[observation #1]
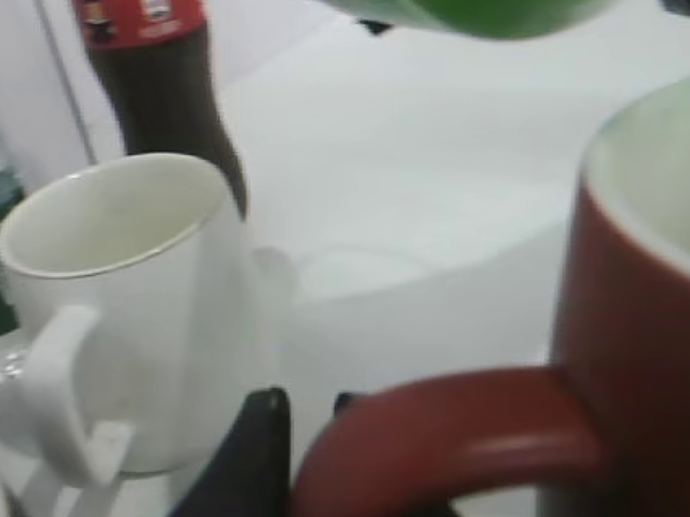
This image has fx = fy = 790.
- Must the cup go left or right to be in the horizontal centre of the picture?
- left
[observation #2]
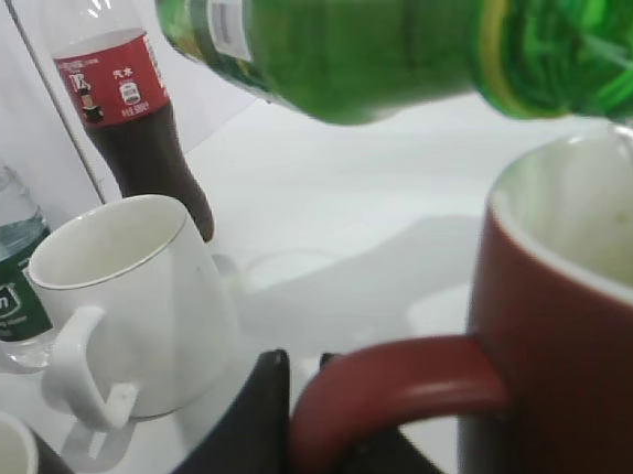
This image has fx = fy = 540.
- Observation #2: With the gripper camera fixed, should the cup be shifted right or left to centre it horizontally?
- left
